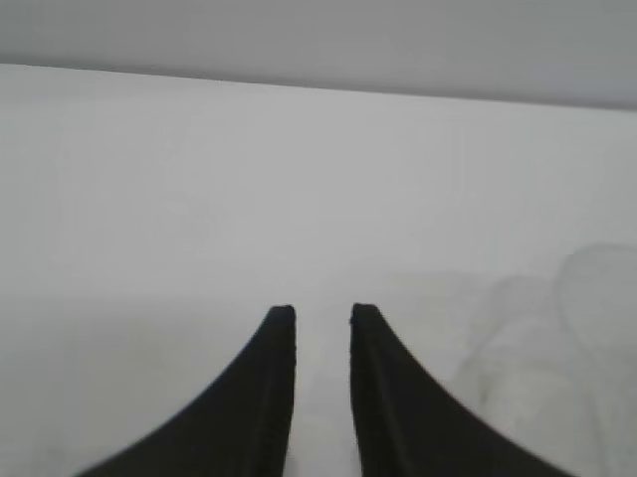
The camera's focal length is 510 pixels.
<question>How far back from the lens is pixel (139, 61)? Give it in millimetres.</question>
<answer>About 367 millimetres.</answer>
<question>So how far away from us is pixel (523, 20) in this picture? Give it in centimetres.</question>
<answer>Around 39.1 centimetres.</answer>
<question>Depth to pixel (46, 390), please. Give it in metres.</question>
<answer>I'd estimate 0.193 metres.</answer>
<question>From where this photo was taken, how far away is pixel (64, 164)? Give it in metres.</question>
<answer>It's 0.286 metres away.</answer>
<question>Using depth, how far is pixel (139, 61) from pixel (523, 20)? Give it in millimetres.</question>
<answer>~284 millimetres</answer>
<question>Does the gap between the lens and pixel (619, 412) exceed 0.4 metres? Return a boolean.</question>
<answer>False</answer>
